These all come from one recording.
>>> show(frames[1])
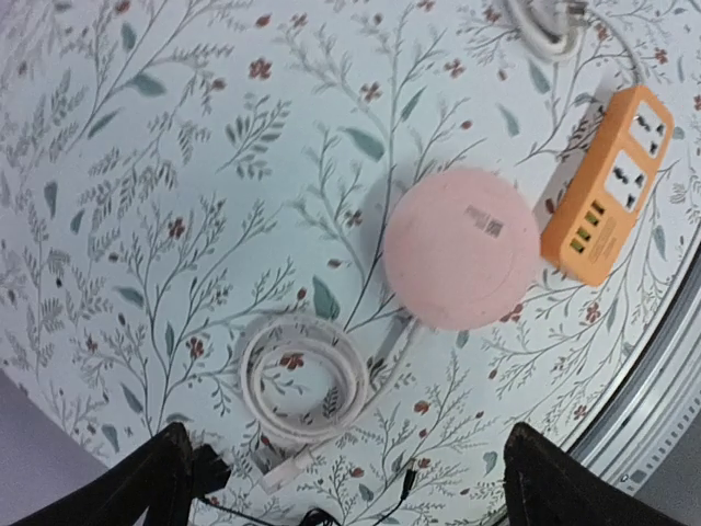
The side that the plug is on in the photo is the right.
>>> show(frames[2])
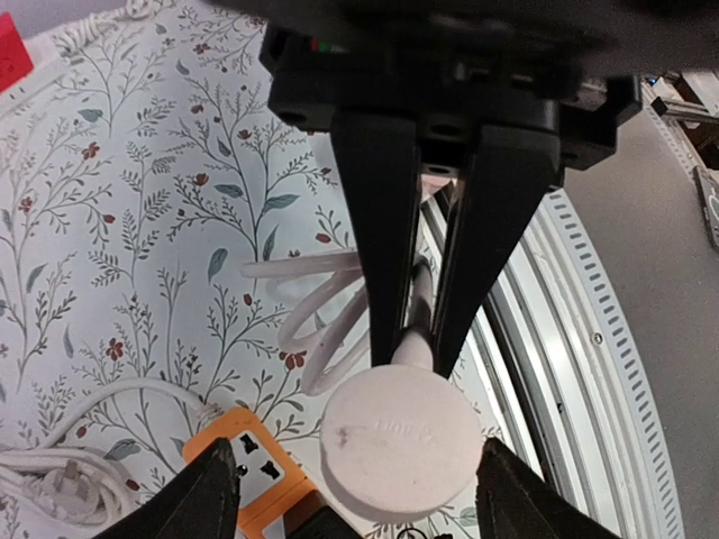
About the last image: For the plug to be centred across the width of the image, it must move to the right.
